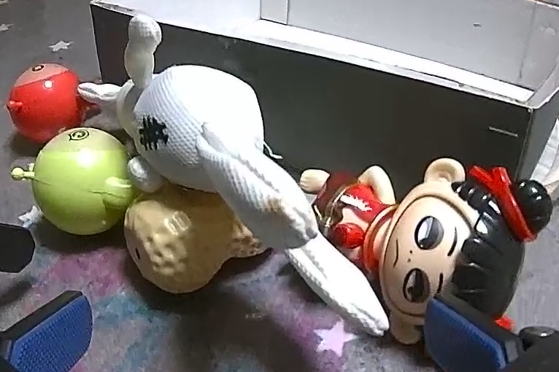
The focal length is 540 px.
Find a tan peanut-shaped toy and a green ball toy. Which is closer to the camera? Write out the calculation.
Tan peanut-shaped toy: pixel (178, 245), depth ≈ 19.8 cm
Green ball toy: pixel (83, 179), depth ≈ 22.5 cm
Compare the depths: 19.8 < 22.5
Closer: tan peanut-shaped toy
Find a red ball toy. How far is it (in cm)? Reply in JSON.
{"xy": [41, 98], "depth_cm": 29.6}
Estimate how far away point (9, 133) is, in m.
0.34
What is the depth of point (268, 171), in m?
0.12
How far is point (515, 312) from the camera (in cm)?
20.3
